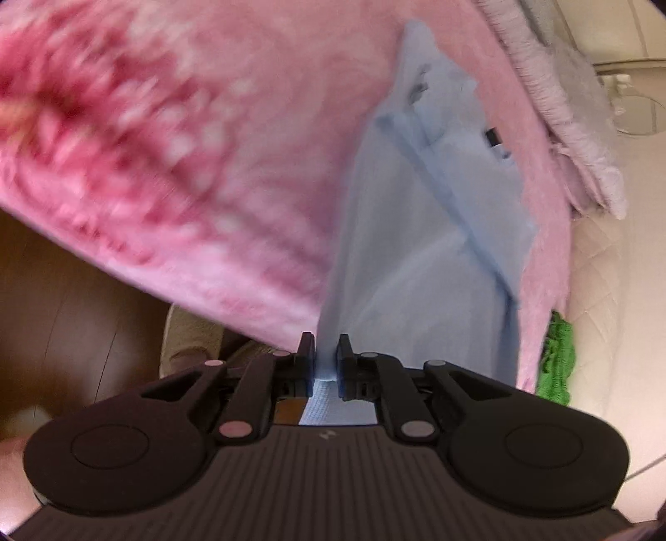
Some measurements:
Question: Quick one: depth of pixel [458, 18]? No need to be exact. Write numbers in words.
Answer: forty centimetres

Question: Hey, which is nearer the camera, pixel [235, 132] or pixel [427, 68]?
Answer: pixel [235, 132]

Question: i need the depth for pixel [540, 51]
No need to be exact. Write numbers in words.
Answer: fifty-three centimetres

Question: Answer this for the image: pixel [302, 88] closer to the camera than pixel [146, 282]?
Answer: no

Question: Distance of pixel [196, 307] from the lens? No need to be exact. Write numbers in words.
Answer: nineteen centimetres

